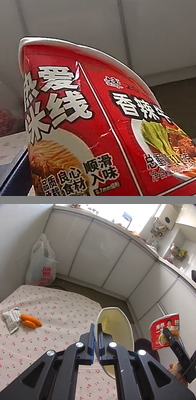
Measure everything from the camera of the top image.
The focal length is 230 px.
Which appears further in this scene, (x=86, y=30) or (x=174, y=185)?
(x=86, y=30)

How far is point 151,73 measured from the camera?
3.275 feet

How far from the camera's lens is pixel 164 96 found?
97.5cm

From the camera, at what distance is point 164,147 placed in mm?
83

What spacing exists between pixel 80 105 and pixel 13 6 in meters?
0.877

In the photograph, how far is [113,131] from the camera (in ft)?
0.276

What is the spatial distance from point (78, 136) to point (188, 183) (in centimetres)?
4.3

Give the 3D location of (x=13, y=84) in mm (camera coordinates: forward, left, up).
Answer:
(1000, 388, 57)

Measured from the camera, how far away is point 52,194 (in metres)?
0.082

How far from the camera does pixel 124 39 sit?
2.981 ft

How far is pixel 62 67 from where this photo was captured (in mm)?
105

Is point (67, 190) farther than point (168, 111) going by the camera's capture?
No

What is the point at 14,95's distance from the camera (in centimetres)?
99.0

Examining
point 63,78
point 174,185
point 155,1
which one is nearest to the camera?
point 174,185

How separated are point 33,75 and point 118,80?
4.0 cm

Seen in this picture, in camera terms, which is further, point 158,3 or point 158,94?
point 158,94

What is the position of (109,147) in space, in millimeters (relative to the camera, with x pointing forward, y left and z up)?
(80, -4, -18)

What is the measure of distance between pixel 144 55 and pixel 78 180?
0.920m

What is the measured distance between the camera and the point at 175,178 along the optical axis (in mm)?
72

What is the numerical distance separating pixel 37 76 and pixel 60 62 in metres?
0.013

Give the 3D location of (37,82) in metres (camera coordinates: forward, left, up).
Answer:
(0.102, 0.028, 0.007)

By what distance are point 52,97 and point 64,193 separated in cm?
4.0

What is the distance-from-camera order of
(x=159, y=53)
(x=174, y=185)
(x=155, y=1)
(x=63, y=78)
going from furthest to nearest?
(x=159, y=53), (x=155, y=1), (x=63, y=78), (x=174, y=185)
